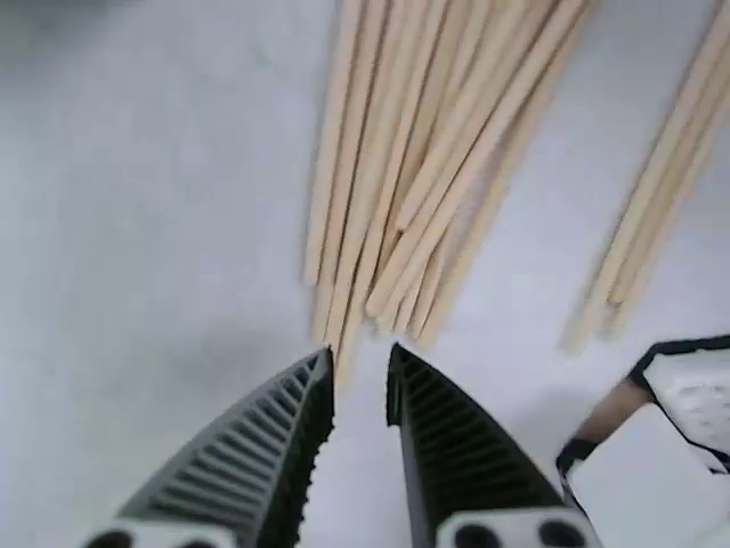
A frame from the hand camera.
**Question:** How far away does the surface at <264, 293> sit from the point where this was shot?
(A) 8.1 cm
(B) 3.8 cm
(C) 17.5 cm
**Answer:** (C) 17.5 cm

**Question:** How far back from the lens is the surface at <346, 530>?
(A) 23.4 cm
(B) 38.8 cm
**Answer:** (A) 23.4 cm

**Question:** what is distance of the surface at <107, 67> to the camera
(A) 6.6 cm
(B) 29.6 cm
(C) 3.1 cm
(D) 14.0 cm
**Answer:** (D) 14.0 cm

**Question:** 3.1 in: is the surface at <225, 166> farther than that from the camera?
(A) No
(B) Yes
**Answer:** (B) Yes

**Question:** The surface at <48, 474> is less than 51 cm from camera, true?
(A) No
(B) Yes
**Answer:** (B) Yes

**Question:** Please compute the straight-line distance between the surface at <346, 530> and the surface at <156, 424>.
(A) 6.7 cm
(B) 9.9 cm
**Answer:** (B) 9.9 cm

